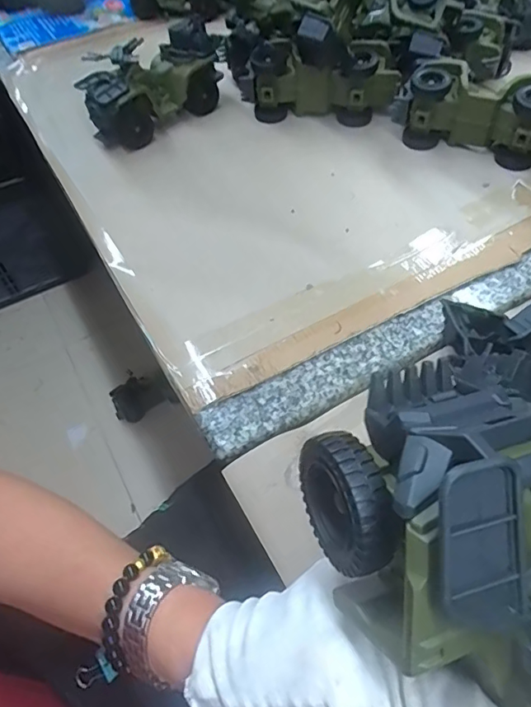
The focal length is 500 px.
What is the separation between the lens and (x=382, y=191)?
56.9cm

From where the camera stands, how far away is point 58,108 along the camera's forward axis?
69.8 centimetres

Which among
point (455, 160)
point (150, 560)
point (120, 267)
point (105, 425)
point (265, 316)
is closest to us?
point (150, 560)

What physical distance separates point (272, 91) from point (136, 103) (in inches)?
6.90

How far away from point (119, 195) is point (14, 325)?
94.3 centimetres

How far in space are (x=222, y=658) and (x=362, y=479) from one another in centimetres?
11.0

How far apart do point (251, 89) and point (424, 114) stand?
8.92 inches

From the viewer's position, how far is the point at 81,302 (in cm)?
142.9

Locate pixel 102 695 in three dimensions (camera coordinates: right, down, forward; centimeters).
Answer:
(-9.5, 19.9, 29.2)

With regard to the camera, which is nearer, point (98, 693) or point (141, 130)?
point (98, 693)

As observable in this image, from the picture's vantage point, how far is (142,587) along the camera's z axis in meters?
0.24

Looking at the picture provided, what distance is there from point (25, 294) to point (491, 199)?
1.27 metres

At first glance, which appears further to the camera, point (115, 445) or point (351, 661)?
point (115, 445)

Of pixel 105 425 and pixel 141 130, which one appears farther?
pixel 105 425

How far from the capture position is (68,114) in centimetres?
68.6

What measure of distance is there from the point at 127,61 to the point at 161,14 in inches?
18.36

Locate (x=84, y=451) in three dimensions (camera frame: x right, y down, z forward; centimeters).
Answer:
(-44.5, 24.2, 123.7)

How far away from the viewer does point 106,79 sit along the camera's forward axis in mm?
624

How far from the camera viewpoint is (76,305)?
140.9 cm

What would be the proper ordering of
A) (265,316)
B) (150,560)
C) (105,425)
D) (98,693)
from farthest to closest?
(105,425)
(265,316)
(98,693)
(150,560)

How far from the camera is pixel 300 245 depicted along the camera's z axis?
517 millimetres

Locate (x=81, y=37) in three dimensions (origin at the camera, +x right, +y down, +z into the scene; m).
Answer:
(-0.331, -0.568, 0.904)

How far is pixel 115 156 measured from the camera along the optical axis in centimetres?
64.4
